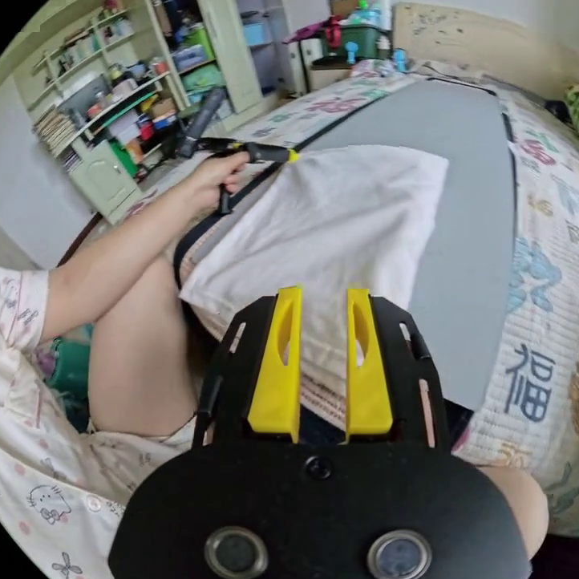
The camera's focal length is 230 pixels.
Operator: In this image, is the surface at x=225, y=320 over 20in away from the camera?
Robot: no
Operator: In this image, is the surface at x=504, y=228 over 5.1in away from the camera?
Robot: yes
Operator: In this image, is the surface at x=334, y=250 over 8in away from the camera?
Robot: yes
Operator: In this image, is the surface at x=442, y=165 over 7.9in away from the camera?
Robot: yes
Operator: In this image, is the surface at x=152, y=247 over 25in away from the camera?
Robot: no
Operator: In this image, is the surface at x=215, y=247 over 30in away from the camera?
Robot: no
